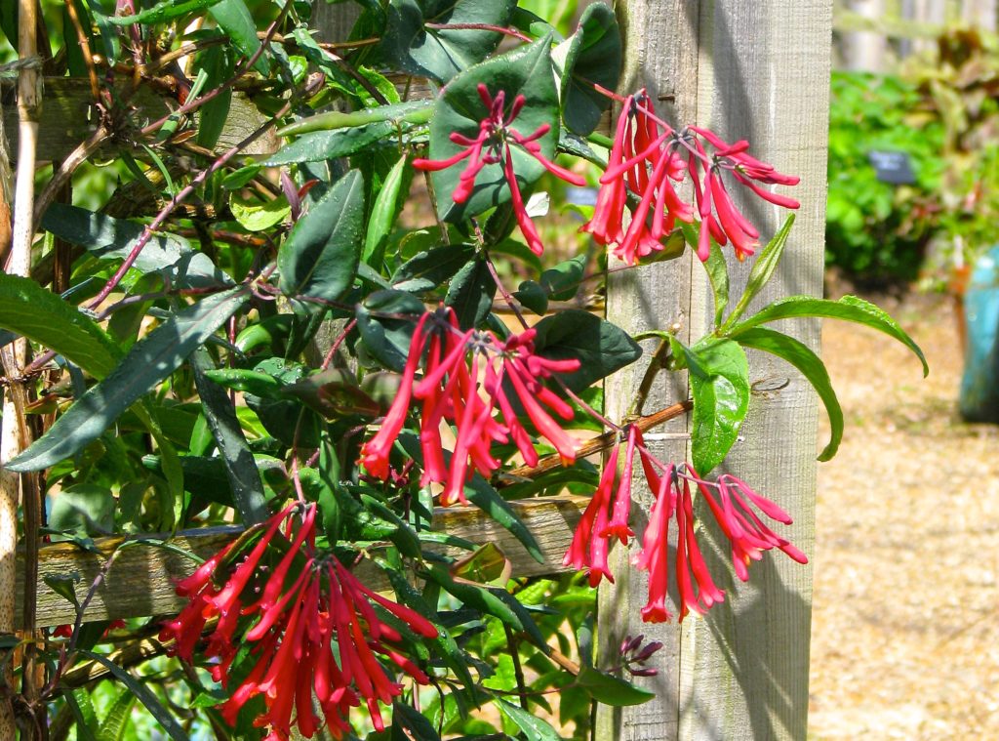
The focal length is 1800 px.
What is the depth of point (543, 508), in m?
0.780
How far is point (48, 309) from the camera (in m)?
0.549
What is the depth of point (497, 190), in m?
0.563
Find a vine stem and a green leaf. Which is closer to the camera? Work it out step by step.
Vine stem: at (180, 199), depth ≈ 60.8 cm
Green leaf: at (131, 379), depth ≈ 53.9 cm
Comparison: 53.9 < 60.8
Closer: green leaf
